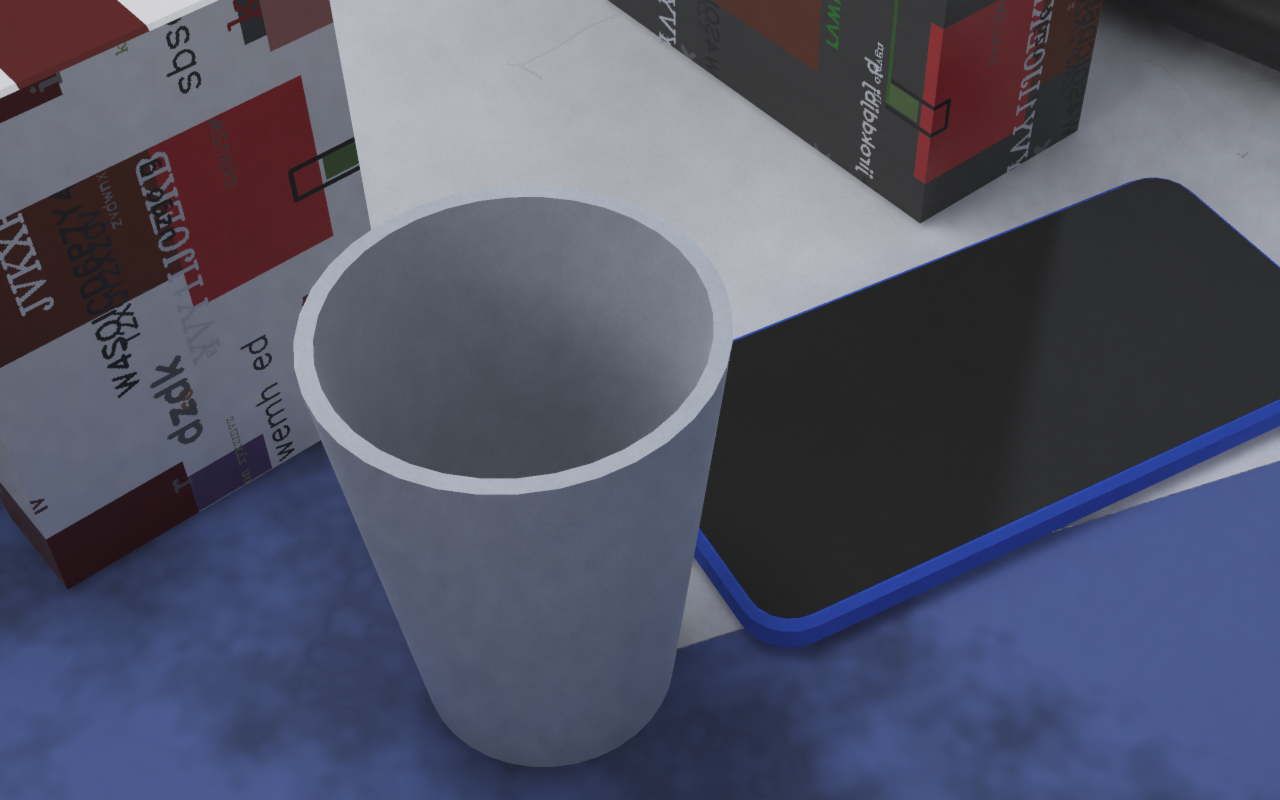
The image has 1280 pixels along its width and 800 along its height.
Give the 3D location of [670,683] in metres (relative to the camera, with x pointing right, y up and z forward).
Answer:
(0.006, -0.053, 0.331)

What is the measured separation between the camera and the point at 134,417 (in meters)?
0.33

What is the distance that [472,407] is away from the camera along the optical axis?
0.32 meters

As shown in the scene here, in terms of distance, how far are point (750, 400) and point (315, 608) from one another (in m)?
0.10

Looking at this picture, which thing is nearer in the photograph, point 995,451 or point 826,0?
point 995,451

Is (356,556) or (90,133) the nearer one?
(90,133)

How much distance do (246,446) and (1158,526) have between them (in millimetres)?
186

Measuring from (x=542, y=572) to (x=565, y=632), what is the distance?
19 millimetres

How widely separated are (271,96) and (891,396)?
141 mm

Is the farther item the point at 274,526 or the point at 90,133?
the point at 274,526

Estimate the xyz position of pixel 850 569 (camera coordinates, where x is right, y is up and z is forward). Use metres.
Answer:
(0.040, -0.033, 0.338)

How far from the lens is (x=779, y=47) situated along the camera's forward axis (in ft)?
1.41

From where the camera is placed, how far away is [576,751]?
315 mm

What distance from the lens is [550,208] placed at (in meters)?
0.29

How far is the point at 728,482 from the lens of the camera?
1.159 feet

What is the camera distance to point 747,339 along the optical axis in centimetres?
38.1

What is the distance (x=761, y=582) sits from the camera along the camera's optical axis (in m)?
0.34
